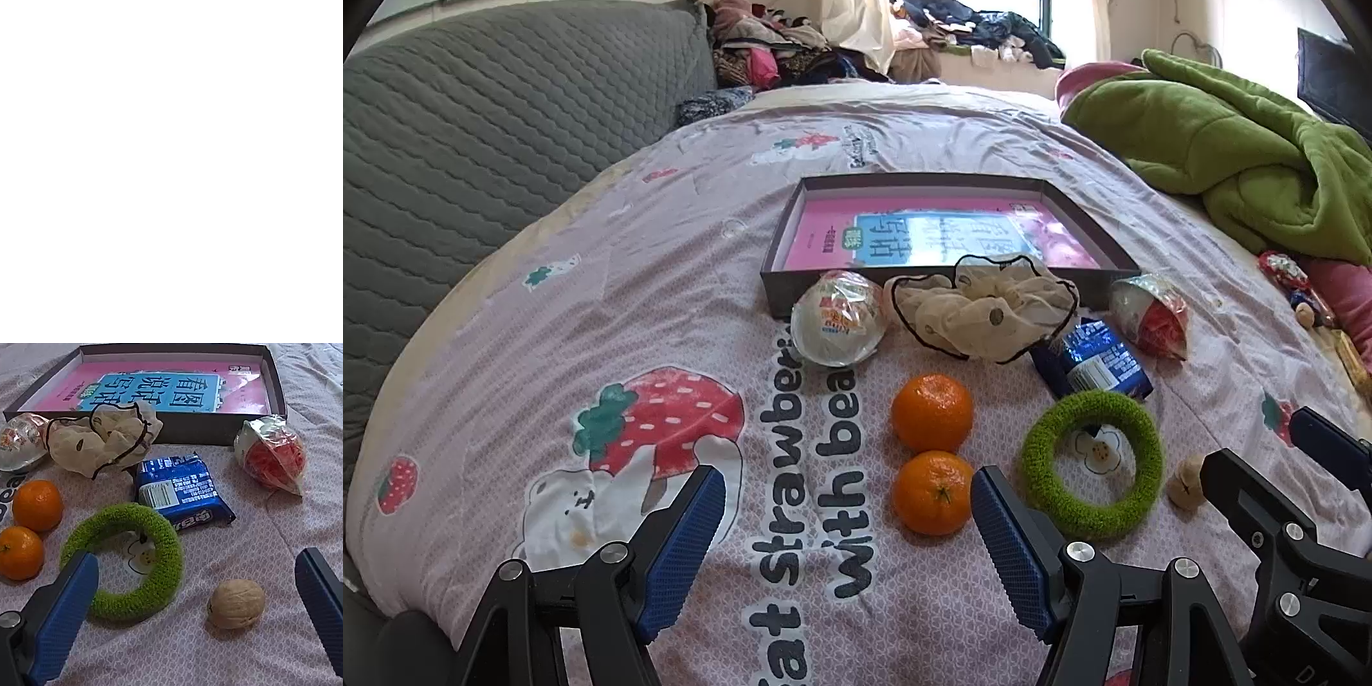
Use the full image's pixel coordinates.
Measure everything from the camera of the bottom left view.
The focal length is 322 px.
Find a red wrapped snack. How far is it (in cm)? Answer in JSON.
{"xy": [272, 452], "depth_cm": 22.0}
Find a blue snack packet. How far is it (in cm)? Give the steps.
Position in the image: (182, 495)
Edges: (134, 498), (215, 487)
Span in the image = √((215 - 134)² + (498 - 487)²) = 82 px
Real span ≈ 5.7 cm
Depth = focal length × real span / span in the image = 322 × 5.7 / 82 = 22.4 cm
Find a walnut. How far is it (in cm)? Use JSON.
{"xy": [236, 602], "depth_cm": 16.0}
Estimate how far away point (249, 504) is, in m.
0.237
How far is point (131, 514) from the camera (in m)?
0.189
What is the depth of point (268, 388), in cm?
38.4
